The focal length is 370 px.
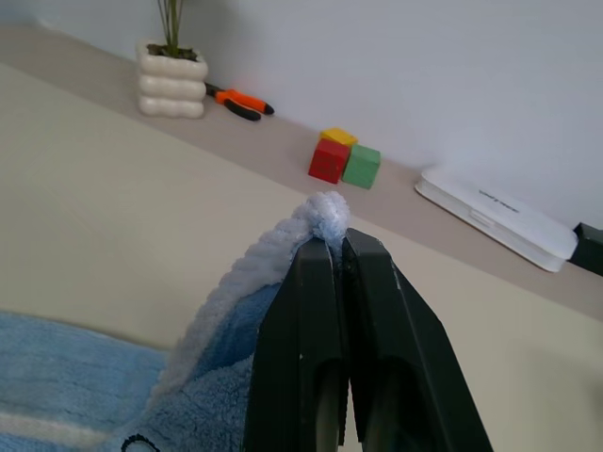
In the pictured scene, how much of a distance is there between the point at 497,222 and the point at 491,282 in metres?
0.115

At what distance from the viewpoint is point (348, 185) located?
49.5cm

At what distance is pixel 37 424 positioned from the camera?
0.583 ft

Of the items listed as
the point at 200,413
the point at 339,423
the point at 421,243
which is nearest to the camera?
the point at 339,423

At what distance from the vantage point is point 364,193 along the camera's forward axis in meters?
0.482

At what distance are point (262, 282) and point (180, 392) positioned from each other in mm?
35

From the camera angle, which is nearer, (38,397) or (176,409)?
(176,409)

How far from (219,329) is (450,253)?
35.6 cm

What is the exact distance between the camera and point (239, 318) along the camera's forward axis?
0.101m

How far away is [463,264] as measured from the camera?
393 millimetres

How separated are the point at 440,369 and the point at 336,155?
43.0cm

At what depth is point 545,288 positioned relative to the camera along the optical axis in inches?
15.37

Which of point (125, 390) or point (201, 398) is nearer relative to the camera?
point (201, 398)

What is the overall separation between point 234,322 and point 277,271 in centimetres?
1.8

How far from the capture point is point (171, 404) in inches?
3.72

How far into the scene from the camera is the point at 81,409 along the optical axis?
18.8 cm

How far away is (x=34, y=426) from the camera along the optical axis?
6.97 inches

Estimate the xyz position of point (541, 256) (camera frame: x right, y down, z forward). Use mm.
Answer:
(290, 38, 440)

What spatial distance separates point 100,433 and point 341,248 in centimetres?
17.1

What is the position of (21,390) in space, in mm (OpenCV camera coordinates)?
(-141, 85, 188)

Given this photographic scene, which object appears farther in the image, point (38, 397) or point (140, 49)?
point (140, 49)

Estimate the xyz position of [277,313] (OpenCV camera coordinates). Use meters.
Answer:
(-0.004, 0.016, 0.067)

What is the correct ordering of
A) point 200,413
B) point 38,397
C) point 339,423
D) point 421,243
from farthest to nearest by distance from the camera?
point 421,243 > point 38,397 > point 200,413 > point 339,423
